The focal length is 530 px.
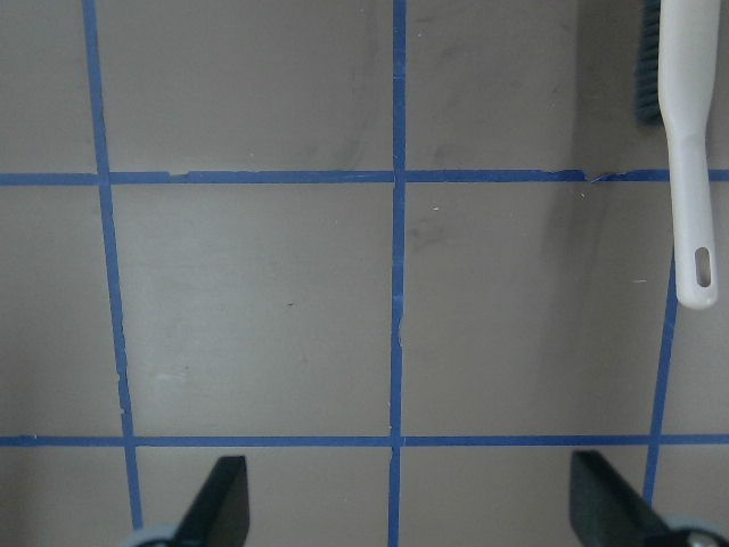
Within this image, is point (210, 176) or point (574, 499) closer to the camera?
point (574, 499)

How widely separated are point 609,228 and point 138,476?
18.98 inches

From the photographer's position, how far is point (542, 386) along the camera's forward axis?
47.4 centimetres

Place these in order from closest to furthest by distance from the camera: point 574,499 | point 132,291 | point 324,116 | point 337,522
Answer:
point 574,499, point 324,116, point 132,291, point 337,522

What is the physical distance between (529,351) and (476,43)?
0.860ft

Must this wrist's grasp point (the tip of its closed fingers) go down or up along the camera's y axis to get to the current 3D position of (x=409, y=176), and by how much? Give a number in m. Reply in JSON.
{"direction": "up", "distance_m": 0.138}

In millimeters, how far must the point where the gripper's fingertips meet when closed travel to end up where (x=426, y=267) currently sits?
300

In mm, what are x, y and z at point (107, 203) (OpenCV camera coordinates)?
(-221, -56, 441)

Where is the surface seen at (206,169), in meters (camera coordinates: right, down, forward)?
(-0.136, -0.083, 0.435)

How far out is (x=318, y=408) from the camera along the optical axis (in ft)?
1.571

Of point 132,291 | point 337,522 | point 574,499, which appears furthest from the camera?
point 337,522

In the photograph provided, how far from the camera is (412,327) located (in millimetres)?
463

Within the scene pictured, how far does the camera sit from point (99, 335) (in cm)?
46.5

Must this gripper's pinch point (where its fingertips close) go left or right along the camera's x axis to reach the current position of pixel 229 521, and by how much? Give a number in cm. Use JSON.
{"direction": "left", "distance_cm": 4.5}

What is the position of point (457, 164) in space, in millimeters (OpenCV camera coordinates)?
(71, -87, 433)

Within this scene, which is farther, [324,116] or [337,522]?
[337,522]

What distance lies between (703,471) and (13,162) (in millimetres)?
671

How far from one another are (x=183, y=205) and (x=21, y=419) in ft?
0.846

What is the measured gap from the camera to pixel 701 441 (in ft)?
1.588

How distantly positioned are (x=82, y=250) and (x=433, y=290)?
0.302 meters

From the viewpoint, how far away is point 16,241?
44.8 centimetres

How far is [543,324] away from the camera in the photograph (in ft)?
1.515

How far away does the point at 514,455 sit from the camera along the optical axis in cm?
48.8

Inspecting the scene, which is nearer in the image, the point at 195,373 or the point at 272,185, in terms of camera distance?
the point at 272,185

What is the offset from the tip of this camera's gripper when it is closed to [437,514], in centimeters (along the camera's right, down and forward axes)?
(5.3, 17.3, 34.2)

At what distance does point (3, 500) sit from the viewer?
502mm

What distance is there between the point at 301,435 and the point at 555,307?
10.09 inches
